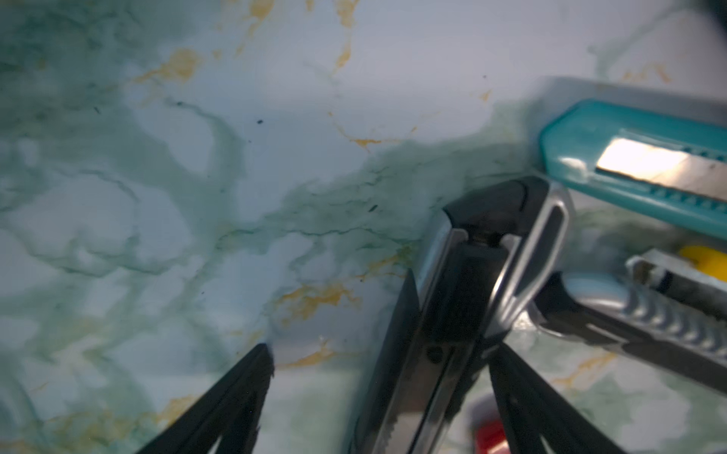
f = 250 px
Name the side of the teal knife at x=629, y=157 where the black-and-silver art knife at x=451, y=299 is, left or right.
left

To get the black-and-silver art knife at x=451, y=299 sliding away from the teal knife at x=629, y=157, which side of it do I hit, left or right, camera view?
right

